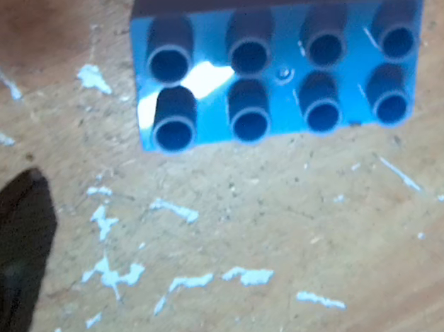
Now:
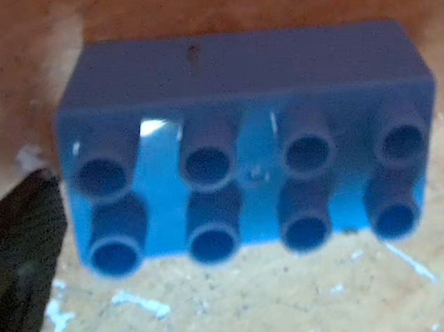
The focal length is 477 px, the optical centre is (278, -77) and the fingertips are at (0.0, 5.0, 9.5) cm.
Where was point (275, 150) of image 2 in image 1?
[299, 51]
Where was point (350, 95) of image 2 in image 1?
[357, 6]
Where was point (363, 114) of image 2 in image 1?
[367, 22]
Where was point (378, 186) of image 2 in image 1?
[378, 80]
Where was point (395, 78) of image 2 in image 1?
out of view
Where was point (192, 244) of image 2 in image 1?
[234, 125]
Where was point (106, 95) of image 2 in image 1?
[167, 6]
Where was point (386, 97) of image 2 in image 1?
[385, 7]
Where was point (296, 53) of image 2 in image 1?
out of view
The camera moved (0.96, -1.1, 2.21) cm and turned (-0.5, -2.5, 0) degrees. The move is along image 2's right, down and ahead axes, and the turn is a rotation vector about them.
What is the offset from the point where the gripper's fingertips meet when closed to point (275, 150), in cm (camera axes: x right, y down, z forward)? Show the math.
Same point in image 1: (299, 51)
Lens distortion: small
Corrected for the turn = (299, 51) rotated by (0.5, 2.5, 0) degrees = (320, 47)
Disparity in y = 47 - 150 = -103 px
Pixels from centre = 47 - (-77) = 124 px
Depth = (focal length · move down - pixels from centre · move ahead) / disparity = (477 · (-1.1) - 124 · 2.21) / (-103) = (-524.7 - 274.04) / (-103) = -798.74 / (-103) = 7.8 cm
Right of the camera ≈ 0.0 cm
Down from the camera ≈ 3.5 cm
Offset = (right, down, depth) - fingertips = (0.0, 3.5, 7.8) - (0.0, 5.0, 9.5) = (0.0, -1.5, -1.7) cm
Is that point where the fingertips would close? no
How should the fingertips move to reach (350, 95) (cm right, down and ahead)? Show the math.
Same point in image 1: (357, 6)
Lens distortion: small
Corrected for the turn = (357, 6) rotated by (0.5, 2.5, 0) degrees = (378, 2)
Disparity in y = 2 - 95 = -93 px
Pixels from centre = 2 - (-77) = 79 px
Depth = (focal length · move down - pixels from centre · move ahead) / disparity = (477 · (-1.1) - 79 · 2.21) / (-93) = (-524.7 - 174.59) / (-93) = -699.29 / (-93) = 7.5 cm
Right of the camera = (x - centre x) · depth / focal length = (350 - 278) · 7.5 / 477 = 1.1 cm
Down from the camera = (y - centre y) · depth / focal length = (95 - (-77)) · 7.5 / 477 = 2.7 cm
Offset = (right, down, depth) - fingertips = (1.1, 2.7, 7.5) - (0.0, 5.0, 9.5) = (1.1, -2.3, -2.0) cm
Is that point where the fingertips would close? no
